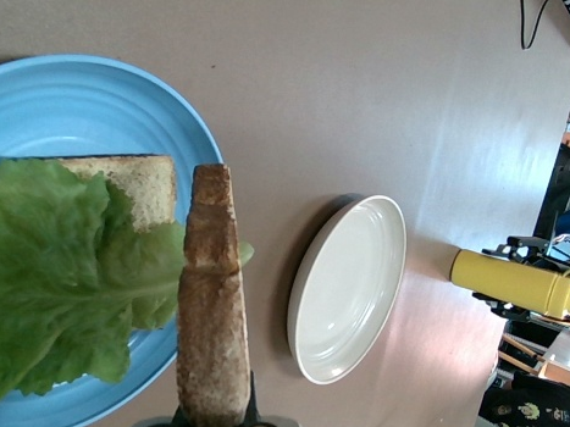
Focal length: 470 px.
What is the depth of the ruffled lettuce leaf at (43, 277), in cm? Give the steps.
True size ≈ 11.8 cm
Edge pixels: (43, 160), (43, 394)
Size in the image = 394 - 160 = 234 px
Depth = focal length · true size / size in the image = 470 · 11.8 / 234 = 23.7 cm
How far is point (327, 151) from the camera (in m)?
0.427
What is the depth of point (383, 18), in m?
0.439
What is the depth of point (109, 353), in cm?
25.1
